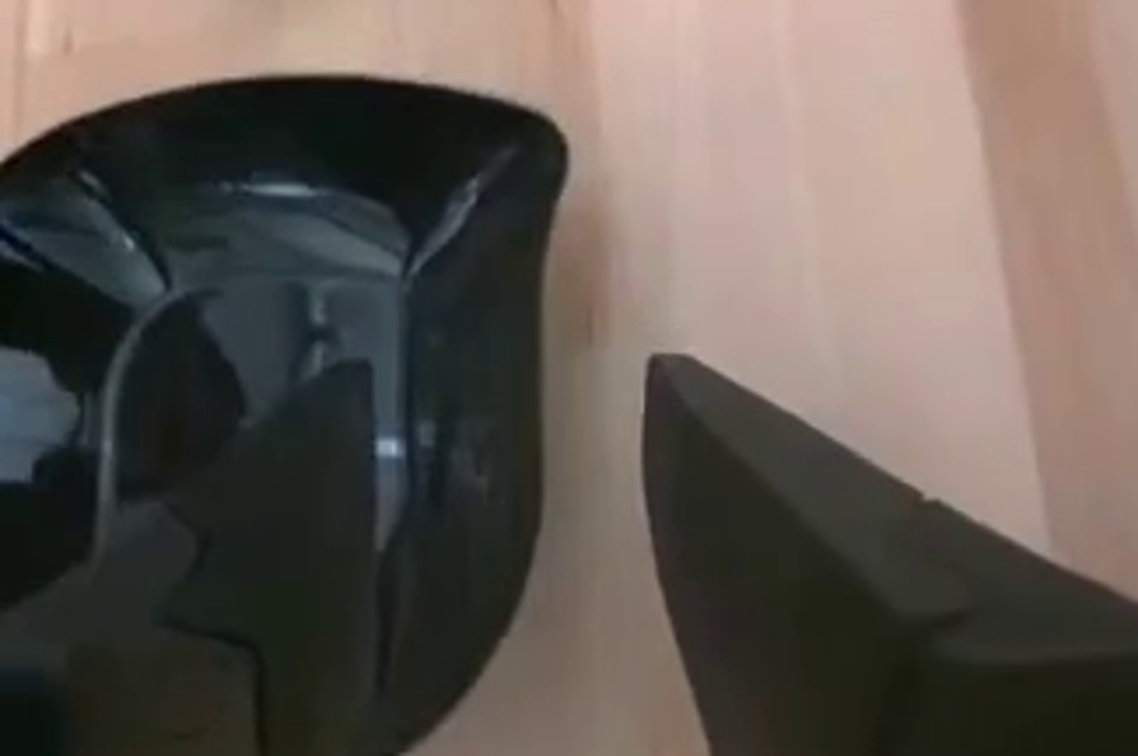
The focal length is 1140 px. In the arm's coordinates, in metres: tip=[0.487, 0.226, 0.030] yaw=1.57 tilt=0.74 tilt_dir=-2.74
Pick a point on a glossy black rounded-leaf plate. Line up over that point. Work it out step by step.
Glossy black rounded-leaf plate: pixel (218, 379)
Where the gripper would land: (557, 423)
Offset right in the picture ≈ -0.038 m
Offset up in the picture ≈ 0.006 m
Picture right, in the arm's axes = (cos(yaw), sin(yaw)) = (cos(1.57), sin(1.57)) = (0.001, 1.000)
Picture up, in the arm's axes = (-sin(yaw), cos(yaw)) = (-1.000, 0.001)
Move = offset right × picture right + offset up × picture up = -0.038 × (0.001, 1.000) + 0.006 × (-1.000, 0.001) = (-0.006, -0.038) m
New position = tip + move = (0.487, 0.226) + (-0.006, -0.038) = (0.481, 0.188) m
Distance to move = √((-0.006)² + (-0.038)²) = 0.038 m
Lined up to begin with (within 0.02 m)? 0.038 ≥ 0.02, so no
